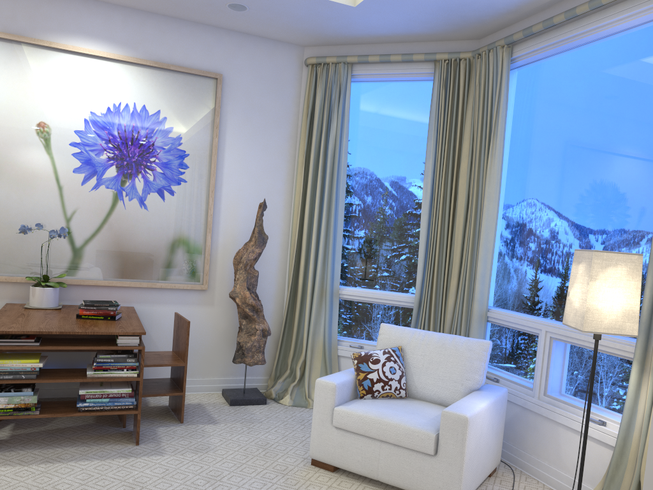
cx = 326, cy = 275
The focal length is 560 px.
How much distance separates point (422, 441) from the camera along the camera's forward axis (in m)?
2.53

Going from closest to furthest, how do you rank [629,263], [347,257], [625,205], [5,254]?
[629,263], [625,205], [5,254], [347,257]

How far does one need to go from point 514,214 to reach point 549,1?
1.14 metres

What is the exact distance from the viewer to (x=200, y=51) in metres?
3.76

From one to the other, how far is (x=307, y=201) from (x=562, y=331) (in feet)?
6.24

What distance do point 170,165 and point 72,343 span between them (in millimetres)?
1418

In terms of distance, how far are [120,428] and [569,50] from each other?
3205mm

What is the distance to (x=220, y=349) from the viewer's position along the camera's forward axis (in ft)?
13.1

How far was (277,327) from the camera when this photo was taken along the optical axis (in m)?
4.15

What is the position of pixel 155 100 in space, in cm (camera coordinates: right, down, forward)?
(-111, -114, 367)

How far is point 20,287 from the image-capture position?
3.48 meters

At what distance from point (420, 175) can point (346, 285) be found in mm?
925

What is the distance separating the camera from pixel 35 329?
9.02ft

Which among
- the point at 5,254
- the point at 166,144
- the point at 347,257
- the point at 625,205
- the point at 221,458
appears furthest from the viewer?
the point at 347,257

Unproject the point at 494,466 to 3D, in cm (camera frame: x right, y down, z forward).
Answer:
(87, 98, 291)

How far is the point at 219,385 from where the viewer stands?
4.01 m

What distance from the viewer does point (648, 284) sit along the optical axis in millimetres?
2341

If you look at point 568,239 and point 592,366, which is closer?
point 592,366

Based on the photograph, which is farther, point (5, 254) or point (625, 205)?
point (5, 254)

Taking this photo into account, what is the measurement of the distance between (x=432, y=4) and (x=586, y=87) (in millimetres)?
950

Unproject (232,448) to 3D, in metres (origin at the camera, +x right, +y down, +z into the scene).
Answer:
(-0.50, 0.93, 3.02)

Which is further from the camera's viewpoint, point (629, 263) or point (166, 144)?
point (166, 144)

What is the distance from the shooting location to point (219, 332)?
13.1ft
